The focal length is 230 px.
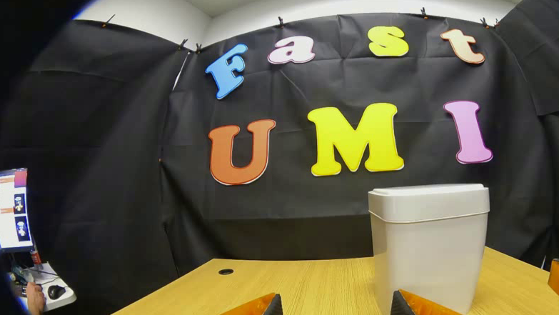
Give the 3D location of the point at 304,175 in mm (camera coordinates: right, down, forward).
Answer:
(91, 74, 832)

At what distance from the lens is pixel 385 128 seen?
2.644 ft

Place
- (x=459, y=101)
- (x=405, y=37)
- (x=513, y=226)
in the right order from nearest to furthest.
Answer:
(x=513, y=226) < (x=459, y=101) < (x=405, y=37)

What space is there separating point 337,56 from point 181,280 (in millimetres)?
1163

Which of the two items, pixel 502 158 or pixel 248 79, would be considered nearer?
pixel 502 158

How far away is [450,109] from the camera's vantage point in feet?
2.409

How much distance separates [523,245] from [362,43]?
1230mm

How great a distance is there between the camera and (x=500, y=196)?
53.8 cm

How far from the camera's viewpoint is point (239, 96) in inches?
39.34

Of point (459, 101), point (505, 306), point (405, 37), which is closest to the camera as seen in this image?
point (505, 306)

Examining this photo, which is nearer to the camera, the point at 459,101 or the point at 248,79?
the point at 459,101

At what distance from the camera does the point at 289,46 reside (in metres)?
1.014

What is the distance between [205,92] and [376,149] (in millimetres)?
846

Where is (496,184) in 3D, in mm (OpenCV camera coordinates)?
(789, 66, 558)

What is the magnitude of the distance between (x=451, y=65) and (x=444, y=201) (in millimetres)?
941

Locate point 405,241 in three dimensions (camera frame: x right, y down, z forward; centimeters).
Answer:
(17.1, 12.8, 25.7)

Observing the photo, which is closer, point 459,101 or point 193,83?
point 459,101

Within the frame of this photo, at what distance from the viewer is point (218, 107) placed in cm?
101.1

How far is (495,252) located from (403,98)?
773mm

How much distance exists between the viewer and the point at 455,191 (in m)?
0.247

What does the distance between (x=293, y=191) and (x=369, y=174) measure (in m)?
0.284

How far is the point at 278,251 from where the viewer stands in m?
0.765

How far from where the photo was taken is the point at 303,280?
21.30 inches
